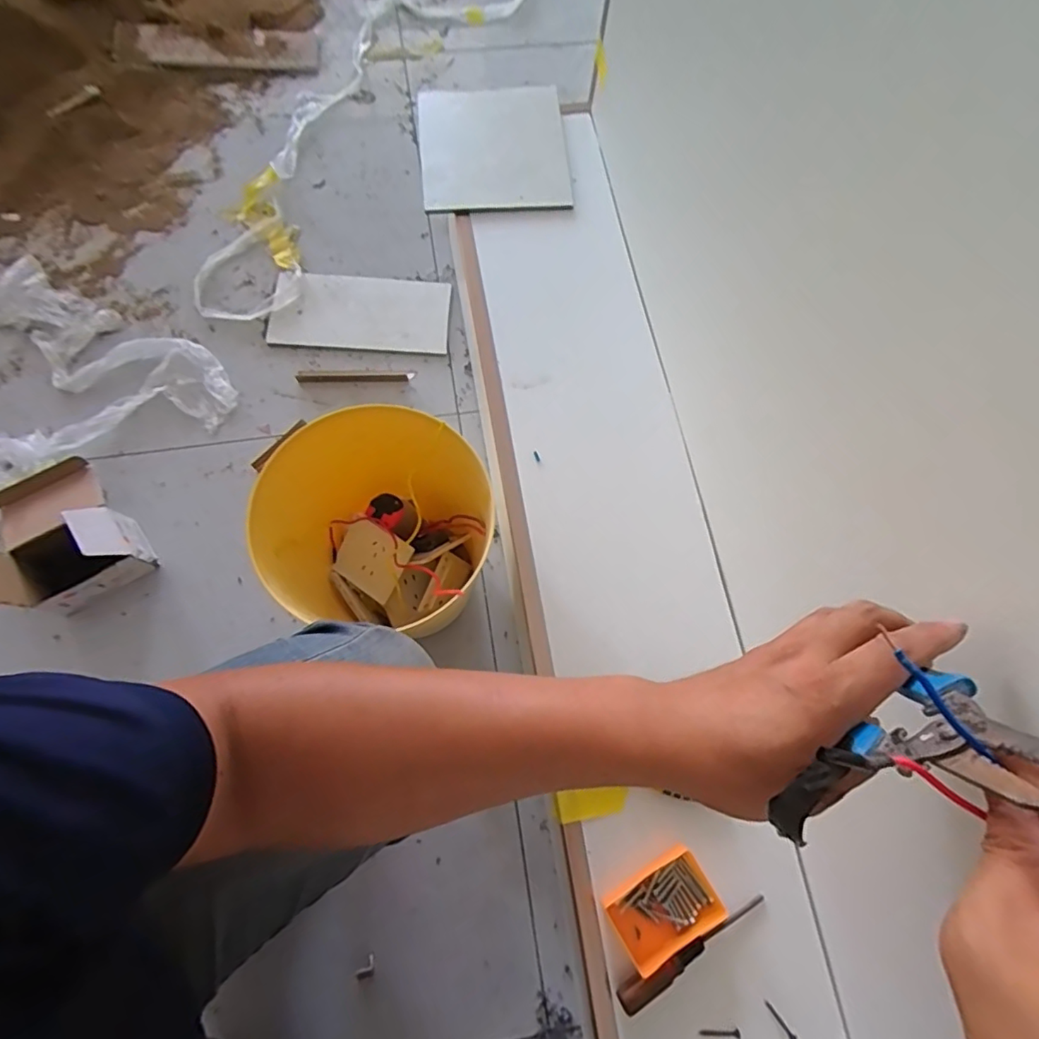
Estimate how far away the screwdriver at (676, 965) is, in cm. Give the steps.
Edge pixels: (620, 1006), (761, 894)
Physical size across the view ~ 15.7 cm
Size in pixels = sqrt((761 - 620)**2 + (1006 - 894)**2) = 180 px
Focal length ~ 560 px
Depth = focal length * physical size / size in pixels = 560 * 15.7 / 180 = 48.8 cm
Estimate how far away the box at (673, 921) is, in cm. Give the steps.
Edge pixels: (620, 942), (706, 878)
Physical size across the view ~ 9.7 cm
Size in pixels = sqrt((706 - 620)**2 + (942 - 878)**2) = 107 px
Depth = focal length * physical size / size in pixels = 560 * 9.7 / 107 = 50.8 cm
